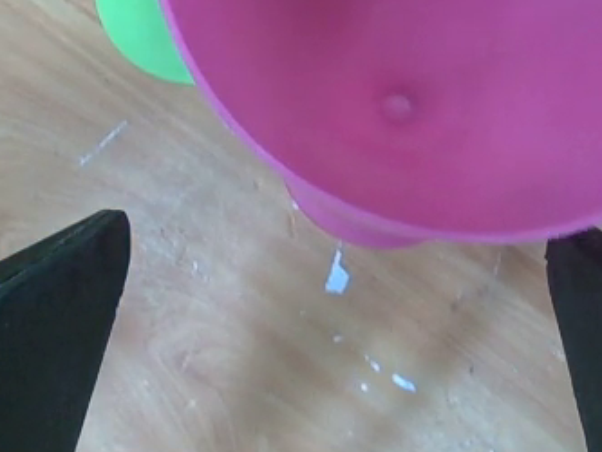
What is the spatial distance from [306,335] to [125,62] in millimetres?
115

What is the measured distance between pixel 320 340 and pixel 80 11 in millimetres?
145

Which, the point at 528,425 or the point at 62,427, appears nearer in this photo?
the point at 62,427

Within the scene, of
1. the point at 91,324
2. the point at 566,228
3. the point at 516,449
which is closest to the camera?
the point at 566,228

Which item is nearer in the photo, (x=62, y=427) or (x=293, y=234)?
(x=62, y=427)

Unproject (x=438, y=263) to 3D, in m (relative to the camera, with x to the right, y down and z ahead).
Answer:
(0.048, 0.013, 0.245)

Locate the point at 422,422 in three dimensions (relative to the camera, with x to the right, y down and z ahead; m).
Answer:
(0.041, 0.065, 0.242)

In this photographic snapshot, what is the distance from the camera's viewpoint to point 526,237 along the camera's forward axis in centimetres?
8.0

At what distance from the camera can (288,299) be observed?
0.246 metres

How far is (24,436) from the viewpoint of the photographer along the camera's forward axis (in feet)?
0.378

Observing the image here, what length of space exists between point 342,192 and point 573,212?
1.14 inches

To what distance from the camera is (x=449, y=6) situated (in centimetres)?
15.1

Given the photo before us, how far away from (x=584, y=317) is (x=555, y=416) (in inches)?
5.11

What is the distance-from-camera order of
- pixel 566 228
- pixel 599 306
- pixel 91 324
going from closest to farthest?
pixel 566 228, pixel 599 306, pixel 91 324

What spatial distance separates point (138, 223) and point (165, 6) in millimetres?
173

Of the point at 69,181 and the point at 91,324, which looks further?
the point at 69,181

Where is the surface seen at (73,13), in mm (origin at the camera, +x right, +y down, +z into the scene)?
(-82, -77, 255)

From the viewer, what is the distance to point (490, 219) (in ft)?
0.298

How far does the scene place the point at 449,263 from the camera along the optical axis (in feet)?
0.803

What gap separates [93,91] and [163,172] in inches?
1.54

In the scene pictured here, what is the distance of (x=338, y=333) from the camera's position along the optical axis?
9.64 inches

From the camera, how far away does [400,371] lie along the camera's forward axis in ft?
0.798

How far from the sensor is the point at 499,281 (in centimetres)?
24.4
